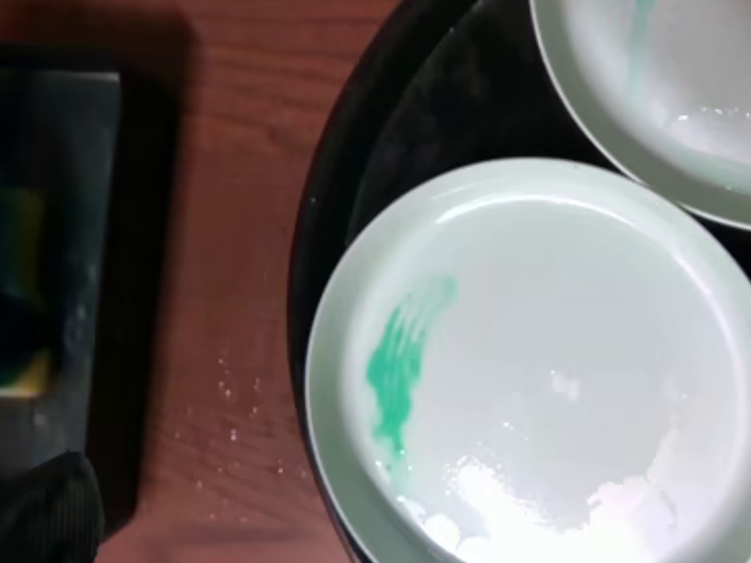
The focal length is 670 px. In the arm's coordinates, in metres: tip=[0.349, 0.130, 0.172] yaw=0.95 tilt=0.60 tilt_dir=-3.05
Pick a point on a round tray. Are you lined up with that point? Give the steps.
Round tray: at (353, 145)
Going straight down, the gripper lands at: (606, 364)
Error right in the picture ≈ -0.104 m
Error up in the picture ≈ 0.088 m
Picture right, in the arm's axes = (cos(yaw), sin(yaw)) = (cos(0.95), sin(0.95)) = (0.582, 0.813)
Picture up, in the arm's axes = (-sin(yaw), cos(yaw)) = (-0.813, 0.582)
Move = error right * picture right + error up * picture up = -0.104 * (0.582, 0.813) + 0.088 * (-0.813, 0.582) = (-0.132, -0.033) m
Goal = tip + move = (0.349, 0.130) + (-0.132, -0.033) = (0.217, 0.097) m
Length of the move = sqrt((-0.132)^2 + (-0.033)^2) = 0.136 m
Lined up (within 0.02 m)? 0.136 >= 0.02, so no
